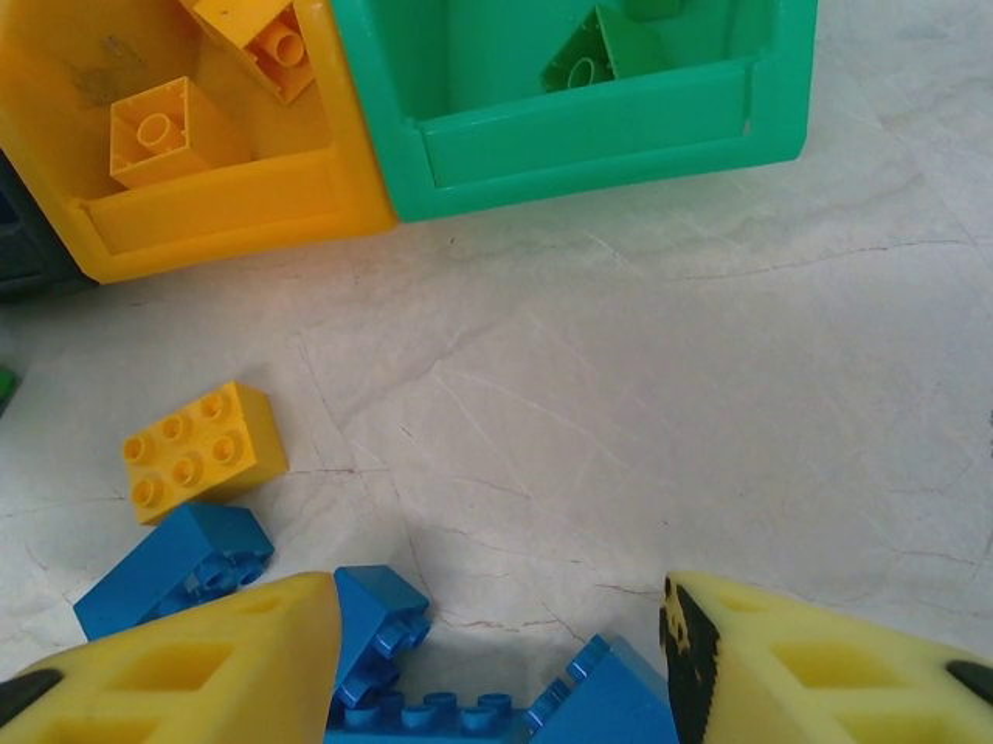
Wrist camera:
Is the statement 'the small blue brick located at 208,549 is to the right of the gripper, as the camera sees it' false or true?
False.
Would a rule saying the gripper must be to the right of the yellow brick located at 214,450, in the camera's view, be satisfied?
Yes.
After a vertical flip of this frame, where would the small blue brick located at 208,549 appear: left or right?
Left.
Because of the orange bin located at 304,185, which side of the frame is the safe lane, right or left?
Right.
